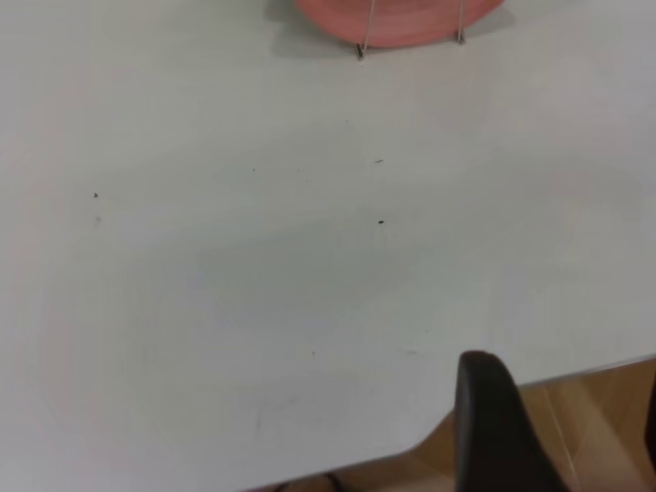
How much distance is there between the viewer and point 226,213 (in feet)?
1.526

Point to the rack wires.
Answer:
(370, 23)

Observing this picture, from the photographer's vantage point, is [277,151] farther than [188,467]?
Yes

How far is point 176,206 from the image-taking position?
1.536ft

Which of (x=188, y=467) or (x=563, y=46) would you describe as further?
(x=563, y=46)

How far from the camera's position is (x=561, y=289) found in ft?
1.438

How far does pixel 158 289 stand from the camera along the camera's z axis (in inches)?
17.50

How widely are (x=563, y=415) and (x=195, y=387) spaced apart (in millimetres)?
242

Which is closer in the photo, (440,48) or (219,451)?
(219,451)

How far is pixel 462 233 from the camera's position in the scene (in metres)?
0.455

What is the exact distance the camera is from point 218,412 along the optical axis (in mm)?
413

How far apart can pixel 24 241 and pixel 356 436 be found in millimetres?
276

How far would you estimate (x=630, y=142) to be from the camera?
0.481 meters

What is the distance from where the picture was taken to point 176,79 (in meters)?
0.509

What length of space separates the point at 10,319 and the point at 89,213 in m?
0.091

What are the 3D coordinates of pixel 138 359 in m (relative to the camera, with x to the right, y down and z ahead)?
(-0.132, 0.072, 0.427)

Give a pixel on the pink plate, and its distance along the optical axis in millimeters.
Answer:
(400, 21), 514 millimeters

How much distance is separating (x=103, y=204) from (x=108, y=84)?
0.350ft

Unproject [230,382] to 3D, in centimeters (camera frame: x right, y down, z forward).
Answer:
(-7.0, 8.7, 41.9)
